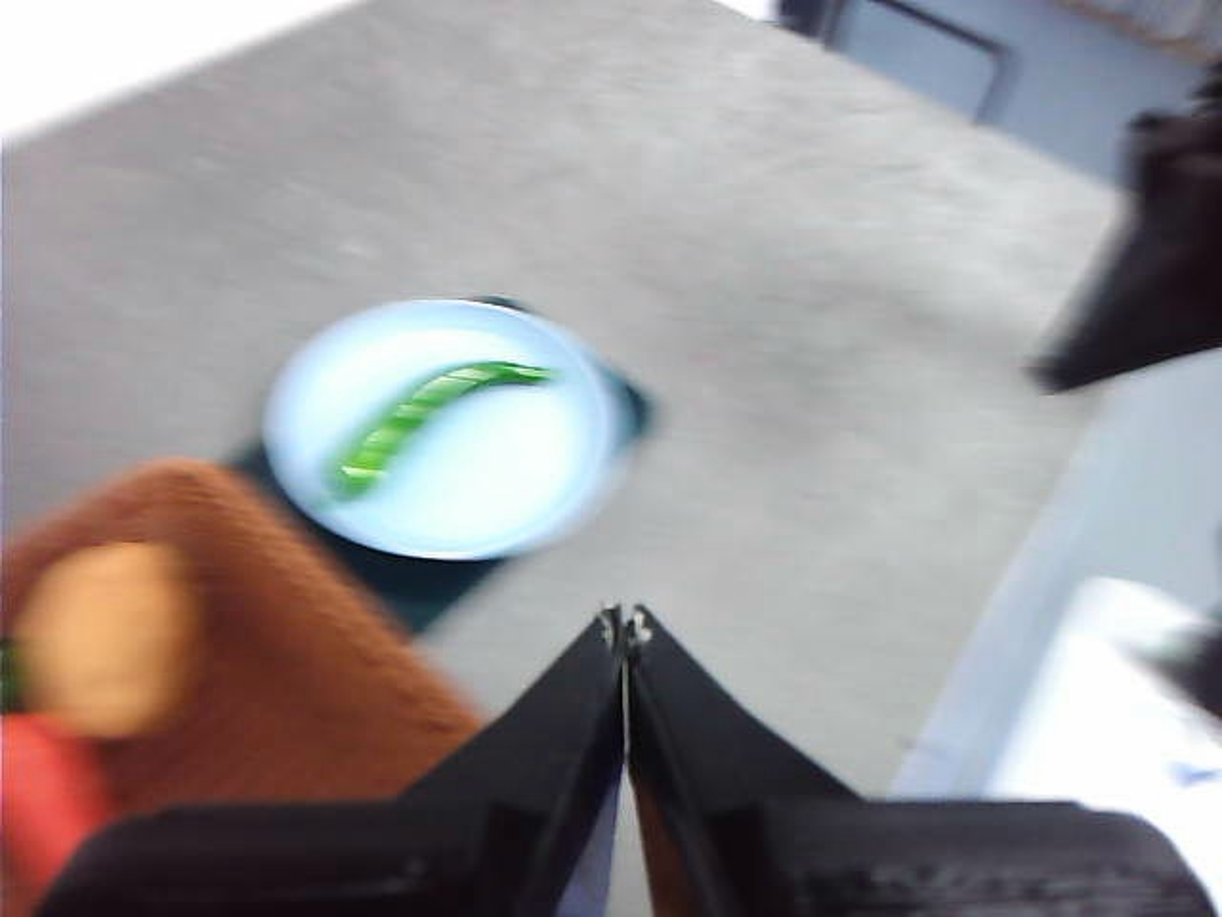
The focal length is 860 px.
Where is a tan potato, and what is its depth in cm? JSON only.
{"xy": [107, 625], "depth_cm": 37.8}
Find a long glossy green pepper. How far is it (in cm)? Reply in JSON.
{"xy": [363, 463], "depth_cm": 50.9}
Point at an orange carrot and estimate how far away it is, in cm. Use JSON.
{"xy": [52, 793], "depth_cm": 35.7}
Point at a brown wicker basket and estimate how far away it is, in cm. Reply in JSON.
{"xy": [316, 705], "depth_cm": 42.8}
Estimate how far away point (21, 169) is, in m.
0.643
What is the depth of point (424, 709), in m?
0.390
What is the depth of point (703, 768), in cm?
8.4
